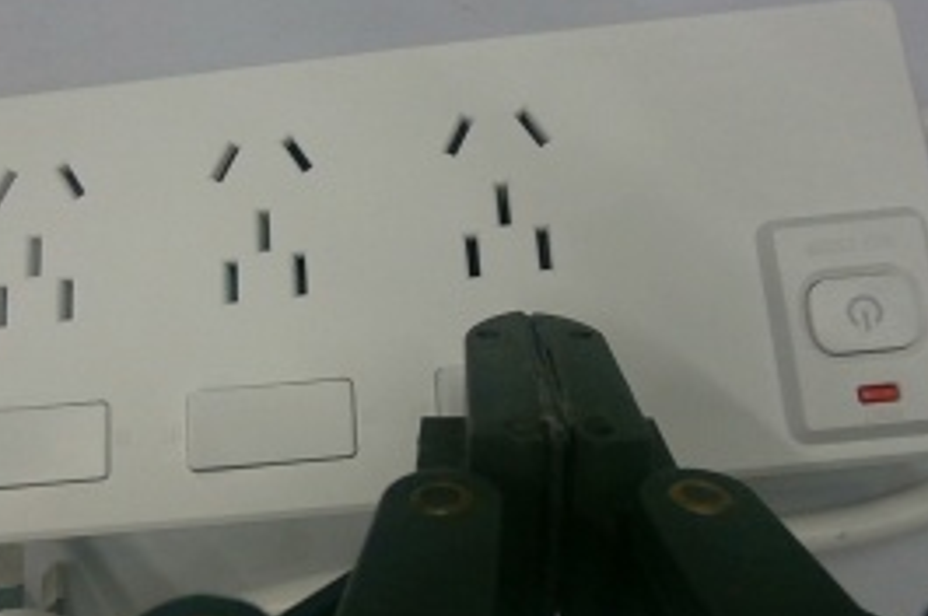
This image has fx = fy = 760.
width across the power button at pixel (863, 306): 0.018 m
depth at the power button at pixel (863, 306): 0.128 m
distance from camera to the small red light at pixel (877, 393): 0.125 m
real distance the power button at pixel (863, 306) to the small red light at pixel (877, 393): 0.015 m
